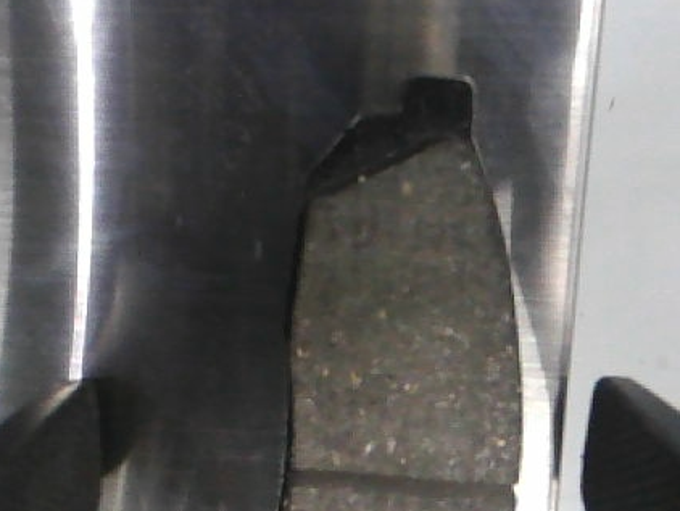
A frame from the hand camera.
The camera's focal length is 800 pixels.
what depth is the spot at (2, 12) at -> 4.6 in.
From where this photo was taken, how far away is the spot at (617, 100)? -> 5.1 in.
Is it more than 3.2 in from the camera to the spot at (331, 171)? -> Yes.
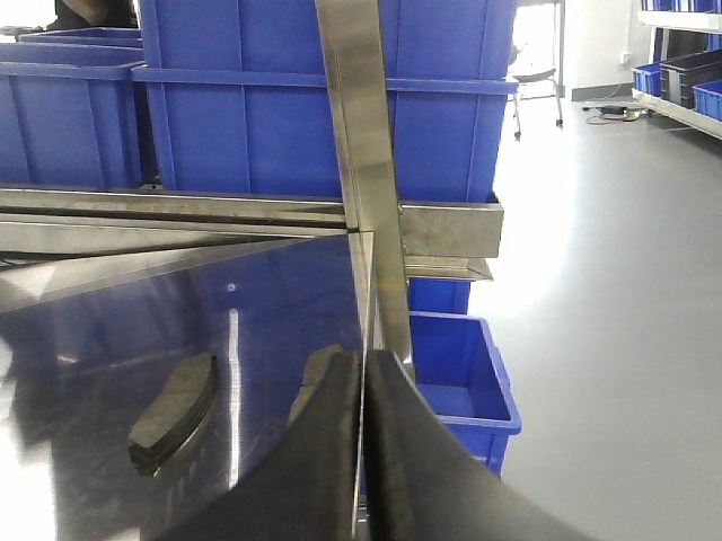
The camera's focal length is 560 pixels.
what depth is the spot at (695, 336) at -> 72.9 in.
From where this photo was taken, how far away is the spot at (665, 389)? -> 64.3 in.
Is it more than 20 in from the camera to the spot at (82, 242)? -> Yes.
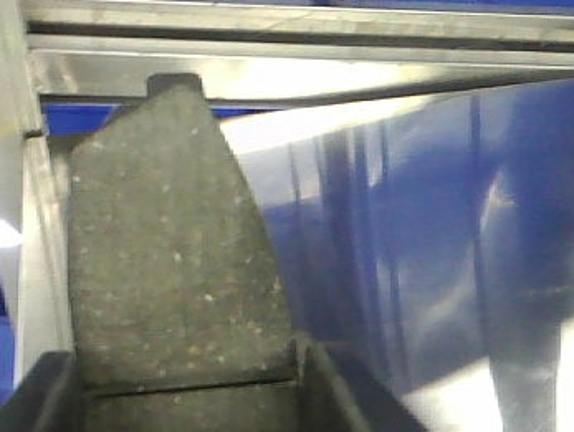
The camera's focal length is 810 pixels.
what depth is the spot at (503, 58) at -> 29.7 in.
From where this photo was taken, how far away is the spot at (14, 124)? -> 25.3 in.
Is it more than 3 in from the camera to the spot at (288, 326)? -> Yes.
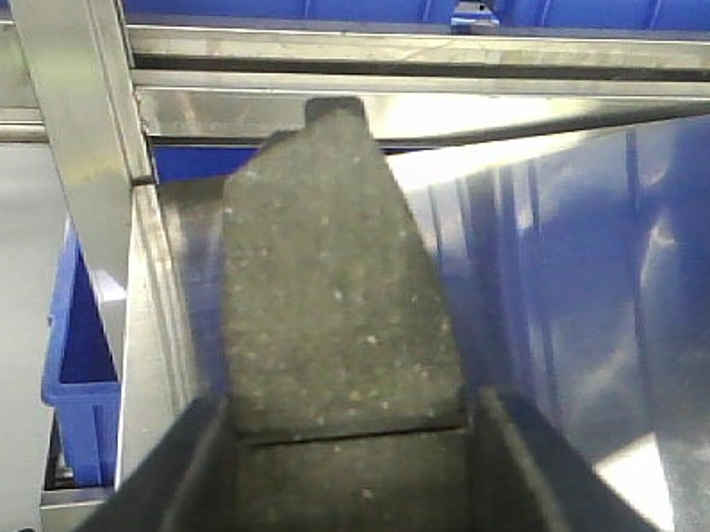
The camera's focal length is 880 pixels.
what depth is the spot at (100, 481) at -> 38.4 in.
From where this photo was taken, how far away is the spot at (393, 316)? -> 4.7 in.
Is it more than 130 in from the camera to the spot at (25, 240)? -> No.
